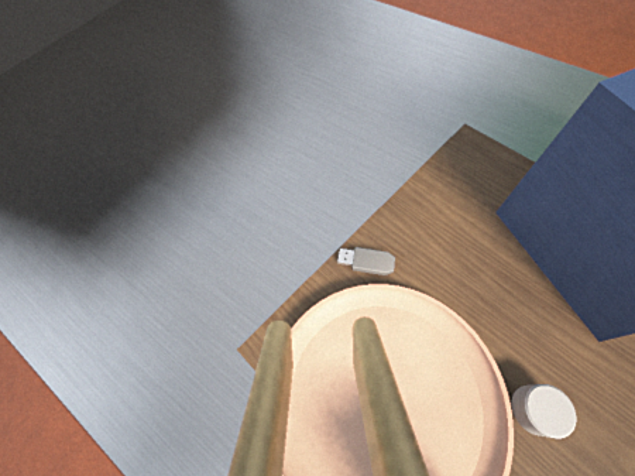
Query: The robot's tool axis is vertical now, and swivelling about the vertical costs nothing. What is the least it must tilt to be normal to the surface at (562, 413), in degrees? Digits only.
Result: 0
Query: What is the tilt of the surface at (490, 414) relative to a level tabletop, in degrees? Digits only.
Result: 21
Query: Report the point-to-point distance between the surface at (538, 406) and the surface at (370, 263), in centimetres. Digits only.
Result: 14
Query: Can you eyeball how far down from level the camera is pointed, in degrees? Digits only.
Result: 63
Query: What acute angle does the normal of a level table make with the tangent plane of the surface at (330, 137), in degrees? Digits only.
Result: 90
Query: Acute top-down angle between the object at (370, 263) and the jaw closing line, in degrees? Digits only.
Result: 14
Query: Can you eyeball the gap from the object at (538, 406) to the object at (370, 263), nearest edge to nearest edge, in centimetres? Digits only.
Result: 11
